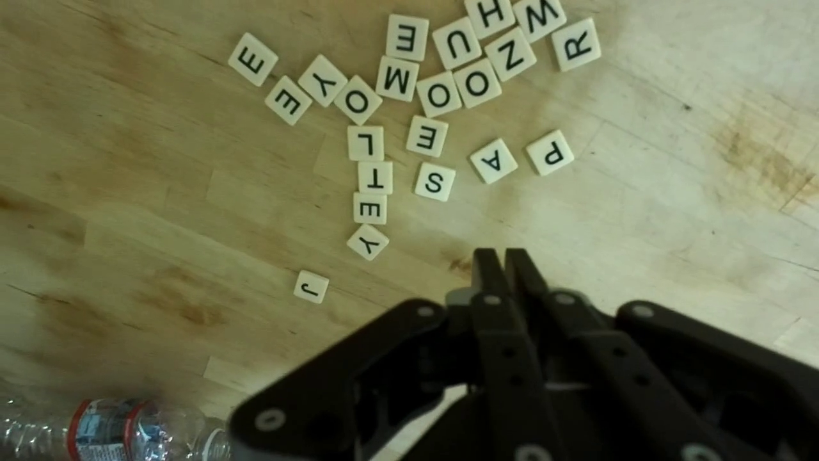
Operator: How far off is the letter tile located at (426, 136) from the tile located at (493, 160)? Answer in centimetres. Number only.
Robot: 3.7
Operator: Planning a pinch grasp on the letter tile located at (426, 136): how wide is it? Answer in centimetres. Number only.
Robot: 1.9
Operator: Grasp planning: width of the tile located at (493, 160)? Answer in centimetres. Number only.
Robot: 1.9
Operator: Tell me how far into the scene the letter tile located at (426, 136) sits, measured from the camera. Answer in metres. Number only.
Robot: 0.242
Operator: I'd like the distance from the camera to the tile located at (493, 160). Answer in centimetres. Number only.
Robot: 24.6
